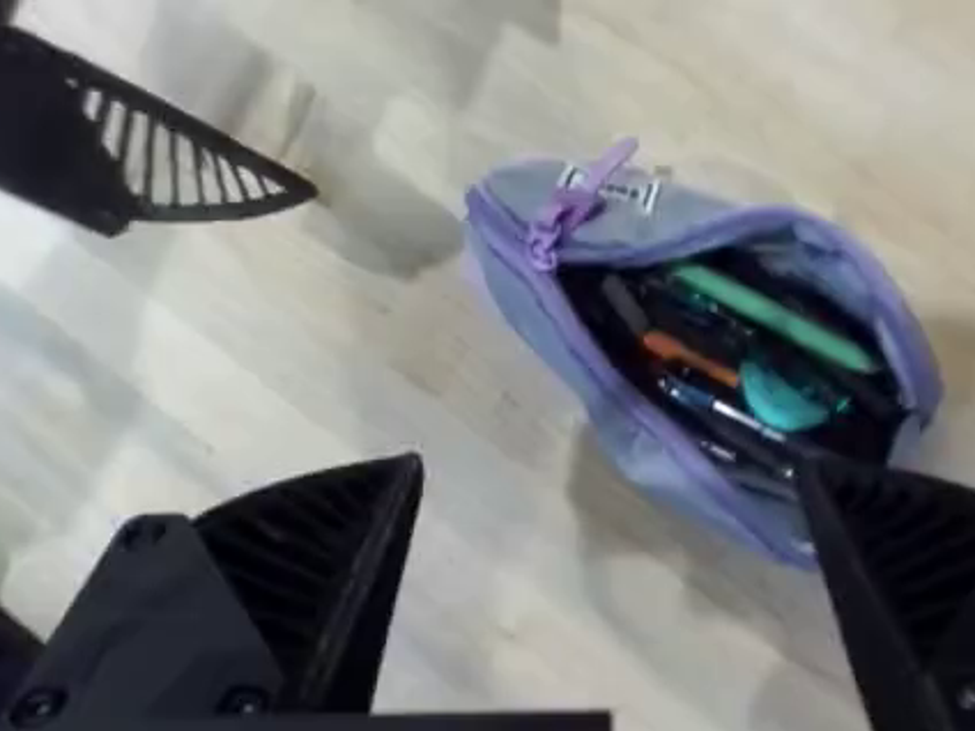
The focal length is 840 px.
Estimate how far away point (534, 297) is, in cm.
31.5
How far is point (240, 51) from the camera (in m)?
0.42
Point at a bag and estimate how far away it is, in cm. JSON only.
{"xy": [541, 290], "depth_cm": 30.9}
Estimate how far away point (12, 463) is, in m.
0.46
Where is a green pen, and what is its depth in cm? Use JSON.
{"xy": [776, 322], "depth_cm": 34.5}
